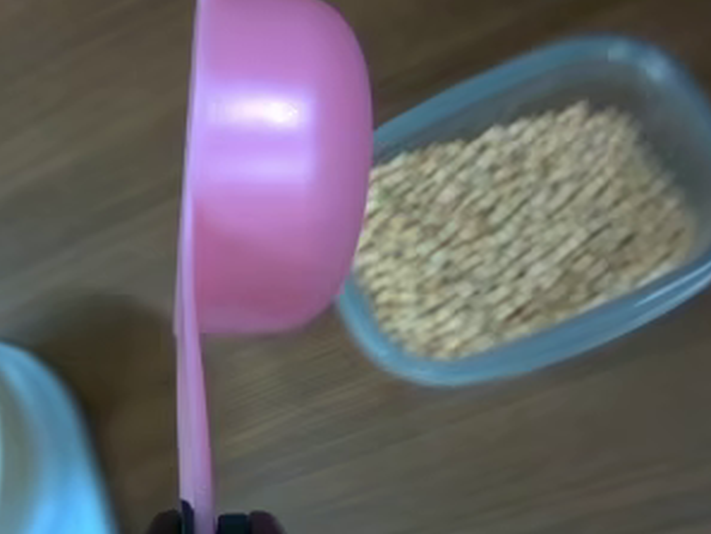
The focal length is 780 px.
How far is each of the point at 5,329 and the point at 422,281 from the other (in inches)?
10.19

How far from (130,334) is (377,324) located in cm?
16.4

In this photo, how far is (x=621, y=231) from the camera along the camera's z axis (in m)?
0.36

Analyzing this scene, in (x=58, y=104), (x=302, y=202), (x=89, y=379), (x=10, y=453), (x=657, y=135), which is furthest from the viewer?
(x=58, y=104)

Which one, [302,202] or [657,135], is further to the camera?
[657,135]

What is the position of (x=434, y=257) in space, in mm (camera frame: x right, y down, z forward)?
(31, -4, 338)

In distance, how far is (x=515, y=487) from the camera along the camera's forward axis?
1.215 ft

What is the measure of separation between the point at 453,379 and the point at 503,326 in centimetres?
3.0

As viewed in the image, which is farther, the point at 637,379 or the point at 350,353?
the point at 350,353

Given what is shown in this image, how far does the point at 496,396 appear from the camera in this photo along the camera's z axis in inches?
15.09

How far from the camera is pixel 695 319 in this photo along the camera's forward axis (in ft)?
1.24

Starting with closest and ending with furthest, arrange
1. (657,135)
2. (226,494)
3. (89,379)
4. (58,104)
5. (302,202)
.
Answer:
(302,202), (657,135), (226,494), (89,379), (58,104)

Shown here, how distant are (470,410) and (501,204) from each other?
0.326 feet

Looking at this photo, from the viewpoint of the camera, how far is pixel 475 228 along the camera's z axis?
0.35m

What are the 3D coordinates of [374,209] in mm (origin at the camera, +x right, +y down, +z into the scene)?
(7, -25, 345)

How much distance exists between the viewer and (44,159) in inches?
18.39

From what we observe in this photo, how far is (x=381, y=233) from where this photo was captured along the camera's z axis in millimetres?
342

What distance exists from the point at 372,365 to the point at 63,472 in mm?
168

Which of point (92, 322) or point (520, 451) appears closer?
point (520, 451)

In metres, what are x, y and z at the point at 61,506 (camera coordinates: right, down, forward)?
(-0.150, 0.123, 0.377)

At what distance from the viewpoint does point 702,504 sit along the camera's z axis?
0.36m

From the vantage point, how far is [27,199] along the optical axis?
461 millimetres

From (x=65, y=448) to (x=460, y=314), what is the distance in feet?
0.70
